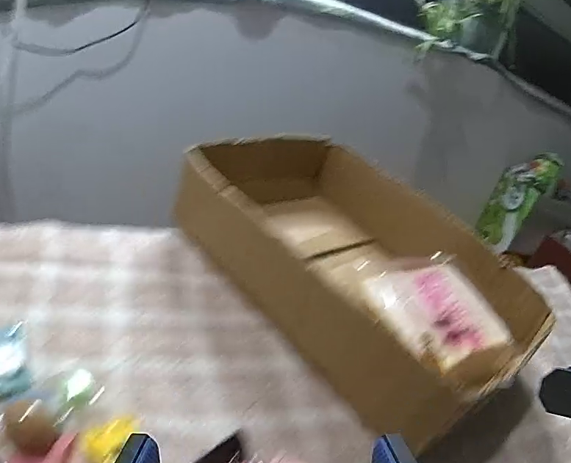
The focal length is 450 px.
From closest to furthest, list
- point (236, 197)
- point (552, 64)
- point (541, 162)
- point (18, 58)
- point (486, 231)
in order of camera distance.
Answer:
1. point (236, 197)
2. point (18, 58)
3. point (541, 162)
4. point (486, 231)
5. point (552, 64)

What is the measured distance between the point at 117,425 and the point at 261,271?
125 millimetres

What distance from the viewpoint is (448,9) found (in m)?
0.651

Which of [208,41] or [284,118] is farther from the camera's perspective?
[284,118]

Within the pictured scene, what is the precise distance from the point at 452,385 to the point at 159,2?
0.624 meters

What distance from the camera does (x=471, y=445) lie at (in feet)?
0.786

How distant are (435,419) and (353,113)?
0.652 metres

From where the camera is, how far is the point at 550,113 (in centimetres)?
87.8

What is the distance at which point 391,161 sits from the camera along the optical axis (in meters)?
0.851

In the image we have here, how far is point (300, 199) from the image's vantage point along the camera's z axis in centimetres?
43.4

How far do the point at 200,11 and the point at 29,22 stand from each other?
0.252 m

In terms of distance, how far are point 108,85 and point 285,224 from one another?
0.422 metres

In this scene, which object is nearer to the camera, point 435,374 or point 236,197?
point 435,374

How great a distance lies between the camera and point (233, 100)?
70.2cm

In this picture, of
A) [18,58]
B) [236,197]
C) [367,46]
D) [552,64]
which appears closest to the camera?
[236,197]

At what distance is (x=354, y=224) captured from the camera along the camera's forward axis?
42.0 centimetres

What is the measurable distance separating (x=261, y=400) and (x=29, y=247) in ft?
0.627

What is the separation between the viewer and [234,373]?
0.241 m

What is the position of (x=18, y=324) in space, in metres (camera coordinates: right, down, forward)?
(-0.152, 0.047, 0.222)

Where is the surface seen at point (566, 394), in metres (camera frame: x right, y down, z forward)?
(0.115, 0.059, 0.148)

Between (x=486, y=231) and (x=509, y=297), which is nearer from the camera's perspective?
(x=509, y=297)

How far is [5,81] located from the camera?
22.29 inches

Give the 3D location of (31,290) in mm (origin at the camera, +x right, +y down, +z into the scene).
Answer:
(-157, 31, 247)
